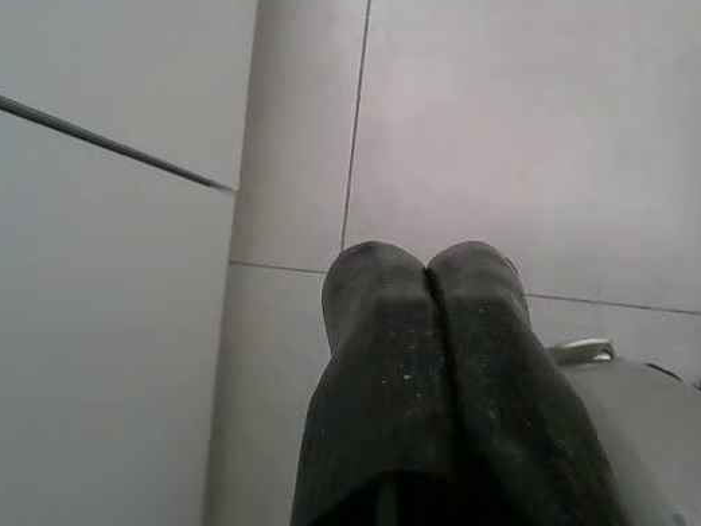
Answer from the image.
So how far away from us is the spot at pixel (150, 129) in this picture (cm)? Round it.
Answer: 42 centimetres.
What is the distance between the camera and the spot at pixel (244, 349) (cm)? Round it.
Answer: 69 centimetres.
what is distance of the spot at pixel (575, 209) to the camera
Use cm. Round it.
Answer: 64 centimetres.
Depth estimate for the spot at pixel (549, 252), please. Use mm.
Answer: 645 millimetres.
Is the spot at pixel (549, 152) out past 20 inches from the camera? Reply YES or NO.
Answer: YES.
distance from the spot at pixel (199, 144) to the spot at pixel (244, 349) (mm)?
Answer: 283 millimetres.
